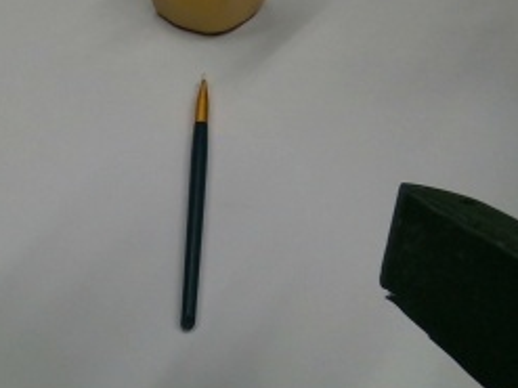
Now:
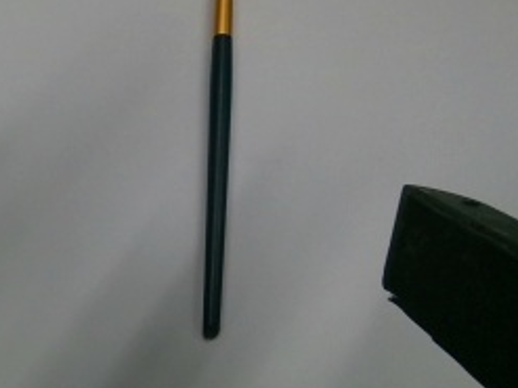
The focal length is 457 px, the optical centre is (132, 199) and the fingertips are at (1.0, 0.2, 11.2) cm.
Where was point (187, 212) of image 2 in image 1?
[169, 237]
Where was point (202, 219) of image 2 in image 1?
[181, 241]
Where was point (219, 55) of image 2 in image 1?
[198, 135]
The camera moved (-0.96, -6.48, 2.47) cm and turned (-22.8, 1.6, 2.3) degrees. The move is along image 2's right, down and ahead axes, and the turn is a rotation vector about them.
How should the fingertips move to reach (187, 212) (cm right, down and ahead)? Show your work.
Match in image 1: (169, 237)
Lens distortion: small
With the camera's turn undone = (169, 237) rotated by (22.8, -1.6, -2.3) degrees = (155, 49)
Shift in y = 49 - 212 = -163 px
Pixels from centre = 49 - 199 = -150 px
Depth = (focal length * move down - pixels from centre * move ahead) / shift = (457 * (-6.48) - (-150) * 2.47) / (-163) = (-2961.36 - (-370.5)) / (-163) = -2590.86 / (-163) = 15.9 cm
Right of the camera = (x - centre x) * depth / focal length = (187 - 132) * 15.9 / 457 = 1.9 cm
Down from the camera = (y - centre y) * depth / focal length = (212 - 199) * 15.9 / 457 = 0.5 cm
Offset = (right, down, depth) - fingertips = (1.9, 0.5, 15.9) - (1.0, 0.2, 11.2) = (0.9, 0.3, 4.7) cm
Is that point where the fingertips would close? no
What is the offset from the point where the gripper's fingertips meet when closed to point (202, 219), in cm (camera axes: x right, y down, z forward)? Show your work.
Match in image 1: (181, 241)
Lens distortion: small
With the camera's turn undone = (181, 241) rotated by (22.8, -1.6, -2.3) degrees = (168, 53)
Shift in y = 53 - 219 = -166 px
Pixels from centre = 53 - 199 = -146 px
Depth = (focal length * move down - pixels from centre * move ahead) / shift = (457 * (-6.48) - (-146) * 2.47) / (-166) = (-2961.36 - (-360.62)) / (-166) = -2600.74 / (-166) = 15.7 cm
Right of the camera = (x - centre x) * depth / focal length = (202 - 132) * 15.7 / 457 = 2.4 cm
Down from the camera = (y - centre y) * depth / focal length = (219 - 199) * 15.7 / 457 = 0.7 cm
Offset = (right, down, depth) - fingertips = (2.4, 0.7, 15.7) - (1.0, 0.2, 11.2) = (1.4, 0.5, 4.5) cm
Is that point where the fingertips would close? no
